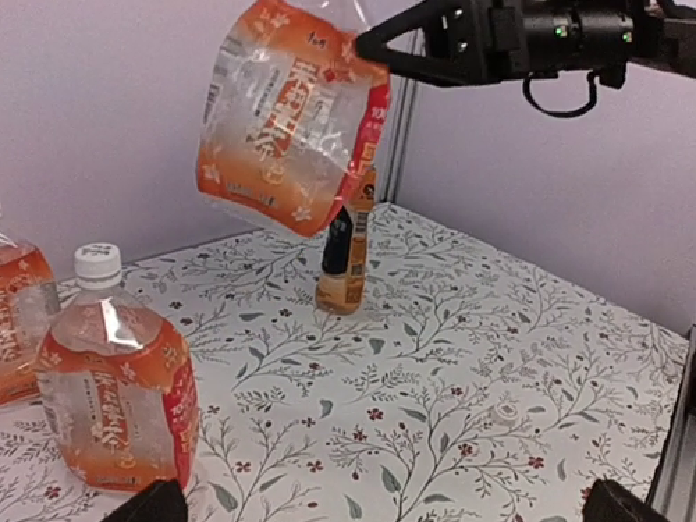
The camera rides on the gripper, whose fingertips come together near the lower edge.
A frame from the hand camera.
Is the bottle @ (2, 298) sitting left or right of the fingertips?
left
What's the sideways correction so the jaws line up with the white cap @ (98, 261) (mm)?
left by 167 mm
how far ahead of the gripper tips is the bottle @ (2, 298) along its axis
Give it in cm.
22.6 cm
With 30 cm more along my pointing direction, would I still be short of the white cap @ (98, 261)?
no
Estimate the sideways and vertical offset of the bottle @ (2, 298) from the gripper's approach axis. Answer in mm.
left by 343 mm, down by 77 mm
